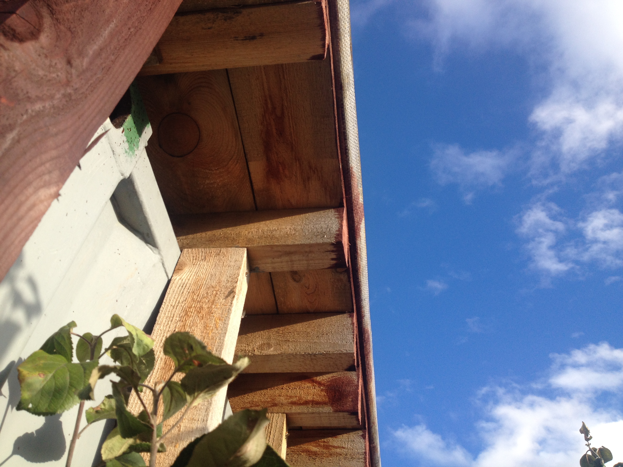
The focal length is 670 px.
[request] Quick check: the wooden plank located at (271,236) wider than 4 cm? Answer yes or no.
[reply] yes
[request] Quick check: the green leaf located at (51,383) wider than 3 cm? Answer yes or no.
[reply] yes
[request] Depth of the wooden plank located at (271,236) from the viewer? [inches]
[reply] The wooden plank located at (271,236) sits about 40.1 in away.
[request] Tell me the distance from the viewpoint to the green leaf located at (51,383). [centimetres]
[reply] Looks like 58.1 cm.
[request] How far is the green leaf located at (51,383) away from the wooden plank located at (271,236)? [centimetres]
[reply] Close to 48.5 cm.
